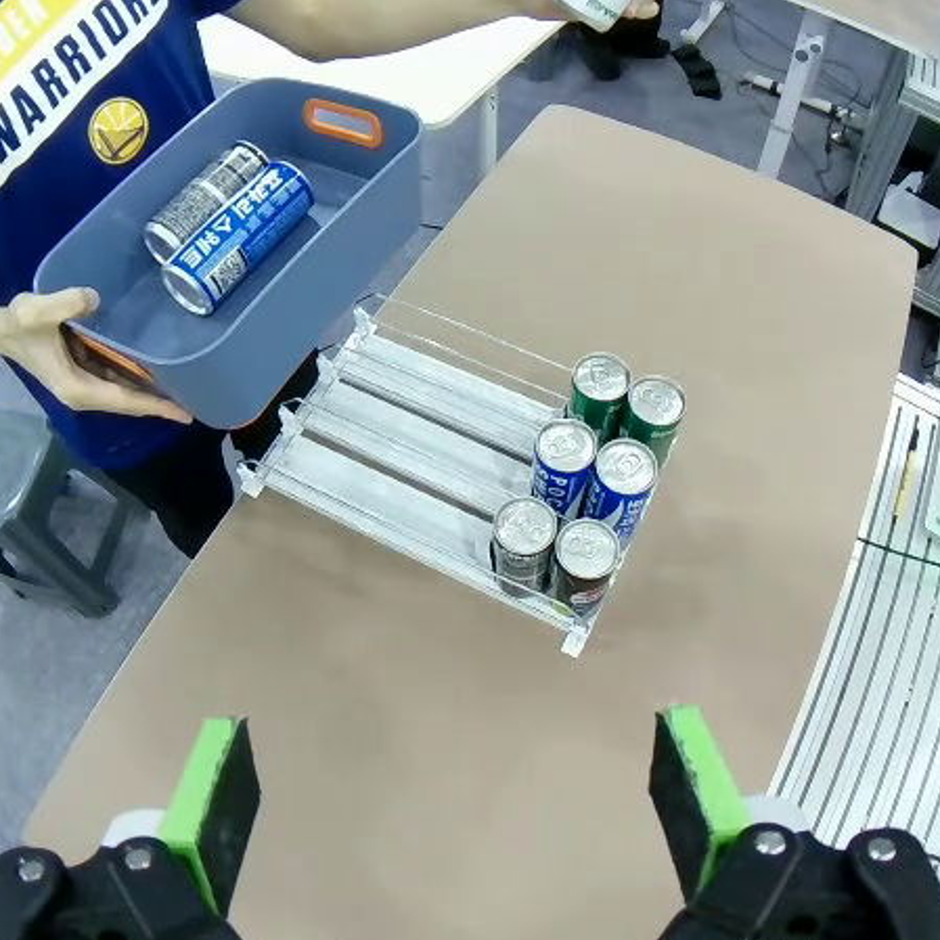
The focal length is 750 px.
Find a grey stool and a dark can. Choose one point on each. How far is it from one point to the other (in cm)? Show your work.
Grey stool: at (7, 470), depth ≈ 133.0 cm
Dark can: at (585, 547), depth ≈ 59.3 cm
Offset in the image plane ≈ 100.4 cm
Depth offset = 133.0 − 59.3 = 73.7 cm
Distance = √(offset in the image plane² + depth offset²) = √(100.4² + 73.7²) = 124.5 cm
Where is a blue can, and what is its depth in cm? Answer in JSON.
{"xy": [269, 208], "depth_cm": 53.9}
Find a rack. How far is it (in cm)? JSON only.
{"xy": [407, 444], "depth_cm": 77.5}
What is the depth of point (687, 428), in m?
0.78
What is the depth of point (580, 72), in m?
2.47
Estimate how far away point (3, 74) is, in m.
0.45
